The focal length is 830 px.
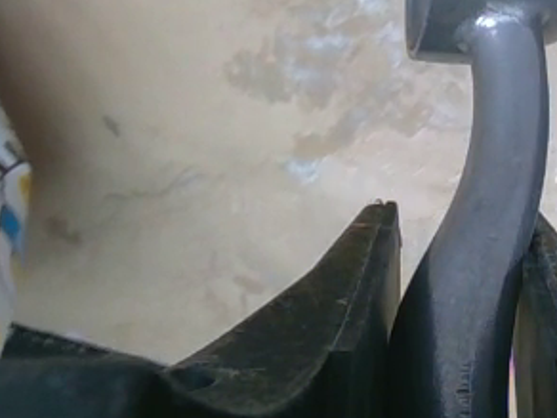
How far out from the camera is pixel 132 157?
47.7cm

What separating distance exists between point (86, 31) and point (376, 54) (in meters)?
0.161

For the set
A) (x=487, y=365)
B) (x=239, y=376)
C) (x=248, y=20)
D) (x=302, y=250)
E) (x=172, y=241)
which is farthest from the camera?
(x=172, y=241)

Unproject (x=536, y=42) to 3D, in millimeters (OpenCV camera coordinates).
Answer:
(41, -27, 127)

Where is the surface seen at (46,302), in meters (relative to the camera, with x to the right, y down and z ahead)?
(-0.133, 0.054, 0.540)

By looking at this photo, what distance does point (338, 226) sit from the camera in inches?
17.18

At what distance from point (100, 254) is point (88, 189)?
0.129ft

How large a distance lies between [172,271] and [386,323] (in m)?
0.378

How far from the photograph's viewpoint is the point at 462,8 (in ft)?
0.421

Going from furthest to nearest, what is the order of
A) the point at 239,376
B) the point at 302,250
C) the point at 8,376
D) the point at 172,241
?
1. the point at 172,241
2. the point at 302,250
3. the point at 239,376
4. the point at 8,376

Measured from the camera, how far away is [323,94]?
1.357 ft

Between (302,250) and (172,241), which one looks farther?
(172,241)

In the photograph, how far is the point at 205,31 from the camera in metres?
0.430

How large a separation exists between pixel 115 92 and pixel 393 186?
0.160 meters

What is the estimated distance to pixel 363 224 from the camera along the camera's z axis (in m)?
0.138

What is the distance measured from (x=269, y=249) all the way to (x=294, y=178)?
0.045 metres

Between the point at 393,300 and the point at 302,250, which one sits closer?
the point at 393,300

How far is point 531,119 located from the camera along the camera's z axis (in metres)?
0.123

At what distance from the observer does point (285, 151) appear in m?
0.434

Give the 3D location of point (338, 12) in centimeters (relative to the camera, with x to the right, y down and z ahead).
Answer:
(2.9, -9.4, 39.5)

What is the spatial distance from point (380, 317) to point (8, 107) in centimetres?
42.4

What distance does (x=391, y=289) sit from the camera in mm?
131
